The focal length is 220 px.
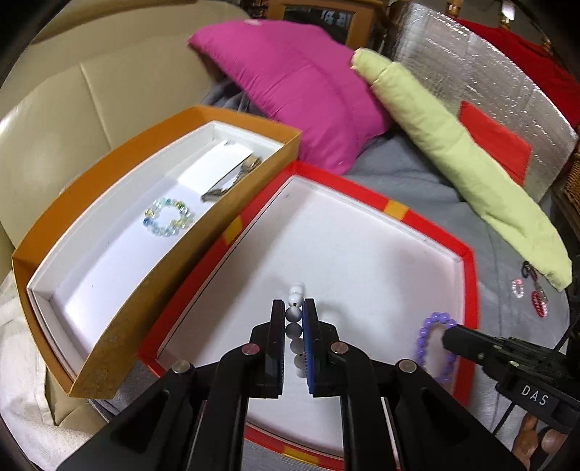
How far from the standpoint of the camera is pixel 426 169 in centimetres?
39.1

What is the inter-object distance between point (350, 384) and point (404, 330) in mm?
150

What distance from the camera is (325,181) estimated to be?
26.7 cm

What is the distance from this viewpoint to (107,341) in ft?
0.337

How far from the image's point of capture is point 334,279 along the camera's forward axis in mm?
206

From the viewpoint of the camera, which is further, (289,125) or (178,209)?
(289,125)

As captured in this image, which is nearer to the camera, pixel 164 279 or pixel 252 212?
pixel 164 279

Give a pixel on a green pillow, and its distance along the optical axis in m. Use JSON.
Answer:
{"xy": [453, 152], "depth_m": 0.313}

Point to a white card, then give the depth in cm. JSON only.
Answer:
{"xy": [214, 169], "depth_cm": 27.1}

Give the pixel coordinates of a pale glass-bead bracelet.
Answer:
(169, 216)

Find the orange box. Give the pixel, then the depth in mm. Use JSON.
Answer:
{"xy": [109, 326], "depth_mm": 103}

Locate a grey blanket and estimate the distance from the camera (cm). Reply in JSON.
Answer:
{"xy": [399, 174], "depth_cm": 35.7}

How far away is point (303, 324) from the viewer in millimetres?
106

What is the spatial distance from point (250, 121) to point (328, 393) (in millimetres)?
328

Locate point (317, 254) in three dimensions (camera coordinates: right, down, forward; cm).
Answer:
(2.7, 0.6, 22.0)

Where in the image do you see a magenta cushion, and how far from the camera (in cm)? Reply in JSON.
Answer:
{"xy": [301, 94], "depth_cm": 27.6}

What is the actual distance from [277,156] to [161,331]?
0.210m

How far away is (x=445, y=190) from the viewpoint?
0.361 meters

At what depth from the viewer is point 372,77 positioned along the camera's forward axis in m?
0.296

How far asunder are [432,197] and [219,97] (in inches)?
17.50

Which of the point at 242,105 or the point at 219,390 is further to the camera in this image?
the point at 242,105

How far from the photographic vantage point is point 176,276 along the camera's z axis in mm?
159

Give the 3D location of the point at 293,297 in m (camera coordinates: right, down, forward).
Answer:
(0.002, 0.029, 0.130)
